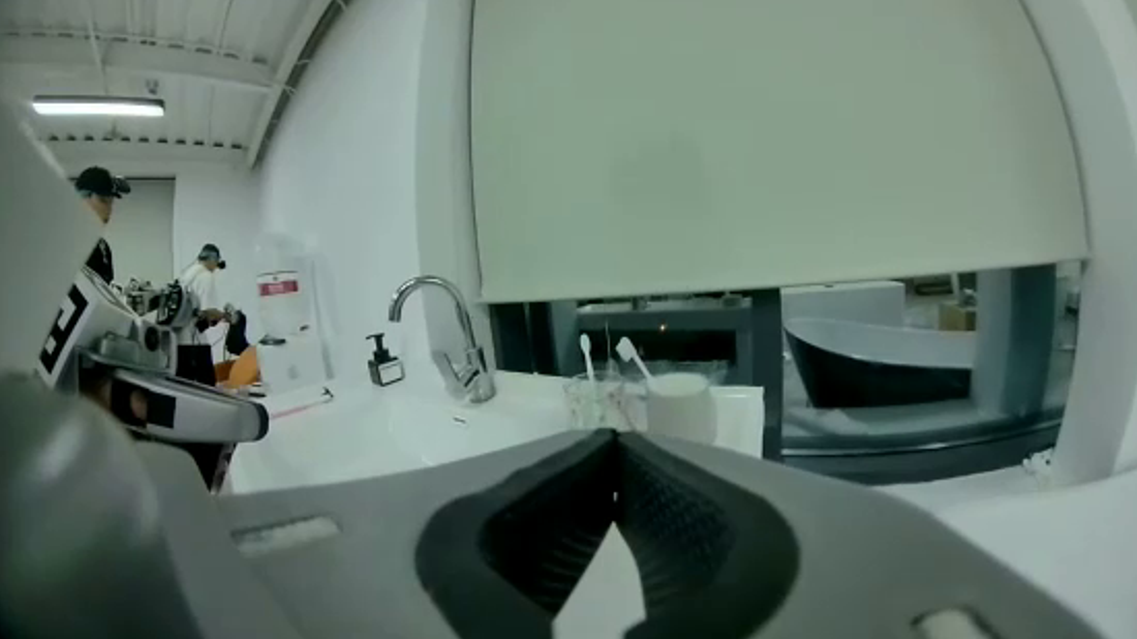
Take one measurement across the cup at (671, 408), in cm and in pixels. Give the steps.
Physical size ≈ 8.4 cm
Edges: (648, 408), (714, 408)
Apparent size = 714 - 648 = 66 px
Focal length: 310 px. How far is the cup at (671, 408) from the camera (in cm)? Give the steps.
Distance = focal length * physical size / apparent size = 310 * 8.4 / 66 = 39.5 cm
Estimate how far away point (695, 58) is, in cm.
59.6
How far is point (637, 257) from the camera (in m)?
0.688
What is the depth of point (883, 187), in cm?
46.3
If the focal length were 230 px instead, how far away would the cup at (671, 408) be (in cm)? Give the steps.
Distance = focal length * physical size / apparent size = 230 * 8.4 / 66 = 29.3 cm
